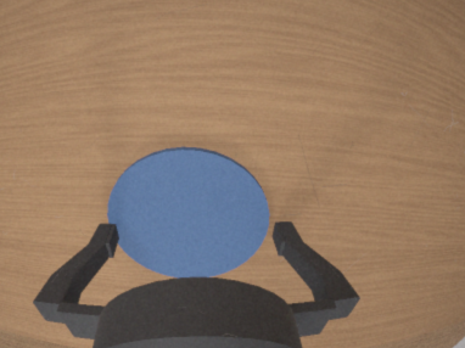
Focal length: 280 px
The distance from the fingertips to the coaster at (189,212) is 0.013m.
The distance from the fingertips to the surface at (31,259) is 0.143m.
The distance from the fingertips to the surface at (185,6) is 0.121m.
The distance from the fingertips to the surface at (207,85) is 0.083m.
